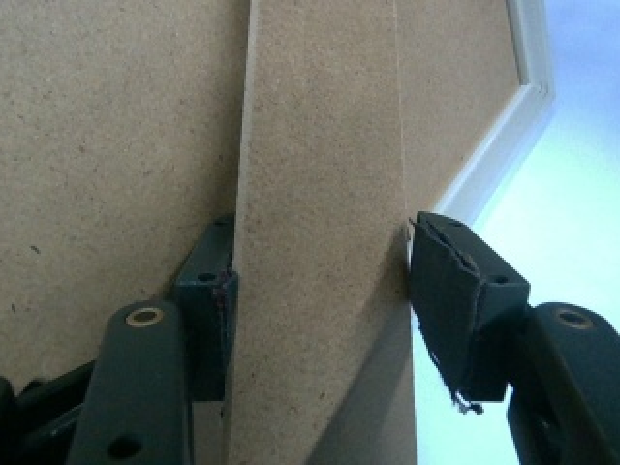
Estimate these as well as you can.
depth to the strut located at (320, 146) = 9 centimeters
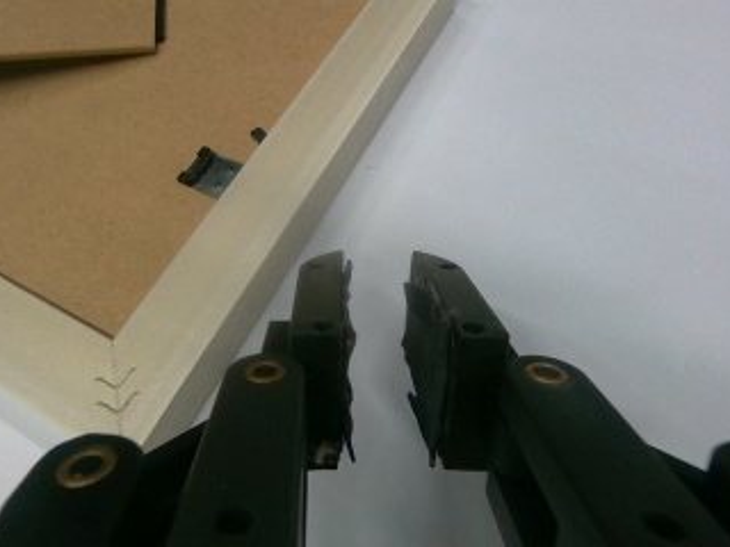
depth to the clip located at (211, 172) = 15 centimeters
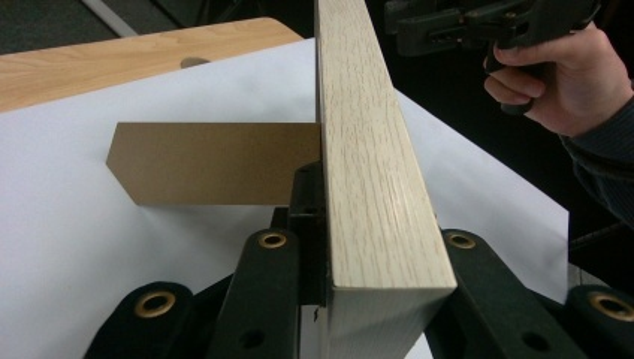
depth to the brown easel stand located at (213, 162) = 24 centimeters
